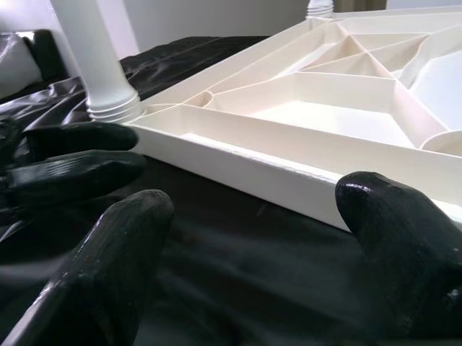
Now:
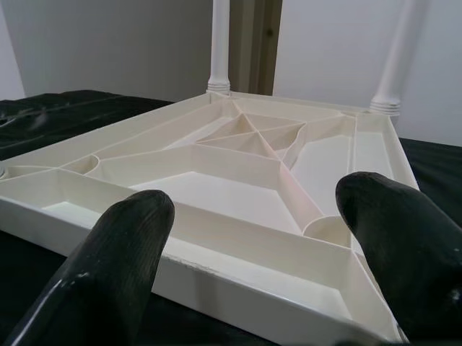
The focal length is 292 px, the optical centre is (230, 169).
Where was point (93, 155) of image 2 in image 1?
[207, 91]
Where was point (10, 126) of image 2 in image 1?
[136, 77]
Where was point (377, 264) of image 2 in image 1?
on the gripper
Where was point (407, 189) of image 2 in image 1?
on the gripper
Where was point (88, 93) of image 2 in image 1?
[191, 39]
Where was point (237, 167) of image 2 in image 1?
[345, 91]
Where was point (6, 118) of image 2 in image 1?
[132, 71]
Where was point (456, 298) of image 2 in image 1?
on the gripper
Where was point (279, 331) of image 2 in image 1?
hidden
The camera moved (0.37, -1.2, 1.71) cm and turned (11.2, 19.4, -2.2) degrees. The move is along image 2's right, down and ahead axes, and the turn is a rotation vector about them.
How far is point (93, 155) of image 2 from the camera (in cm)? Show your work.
Same point in image 1: (207, 91)
Lens distortion: small
Without the rotation = (207, 91) rotated by (-11.2, -19.4, 2.2) degrees = (105, 143)
Disparity in x = 105 - 93 = 12 px
Pixels from centre = 105 - 230 = -125 px
Depth = (focal length * move right - pixels from centre * move ahead) / disparity = (292 * 0.37 - (-125) * 1.71) / 12 = (108.04 - (-213.75)) / 12 = 321.79 / 12 = 26.8 cm
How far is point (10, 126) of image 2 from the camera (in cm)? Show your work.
Same point in image 1: (136, 77)
Lens distortion: small
Without the rotation = (136, 77) rotated by (-11.2, -19.4, 2.2) degrees = (19, 120)
Disparity in x = 19 - 10 = 9 px, too small to triangulate
Depth by eye ~ 47.1 cm
